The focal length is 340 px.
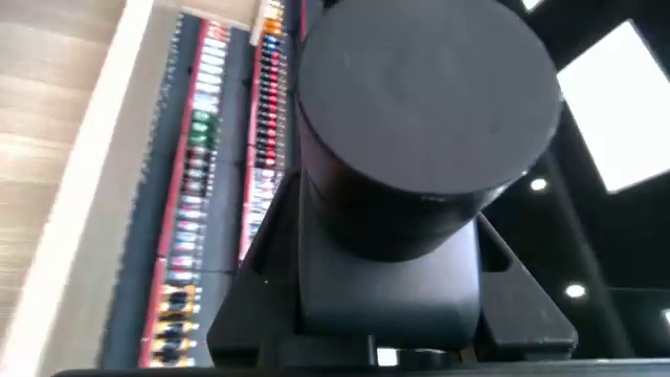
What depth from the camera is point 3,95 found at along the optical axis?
48.2cm

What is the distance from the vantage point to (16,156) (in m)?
0.45

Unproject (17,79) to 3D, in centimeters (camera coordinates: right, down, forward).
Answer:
(-47.3, -16.1, 50.2)

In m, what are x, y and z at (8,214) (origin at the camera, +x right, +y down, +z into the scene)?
(-0.400, 0.033, 0.413)

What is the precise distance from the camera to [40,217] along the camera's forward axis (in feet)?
1.39

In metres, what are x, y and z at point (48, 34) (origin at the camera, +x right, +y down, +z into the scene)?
(-0.472, -0.253, 0.556)

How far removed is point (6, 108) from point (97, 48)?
0.562 feet

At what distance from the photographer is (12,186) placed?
42.9 centimetres

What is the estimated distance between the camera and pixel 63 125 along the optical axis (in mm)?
493

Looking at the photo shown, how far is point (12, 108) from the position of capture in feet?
1.57

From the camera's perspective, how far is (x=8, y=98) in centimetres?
48.3

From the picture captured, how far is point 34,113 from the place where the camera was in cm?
48.5

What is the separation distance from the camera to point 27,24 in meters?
0.55
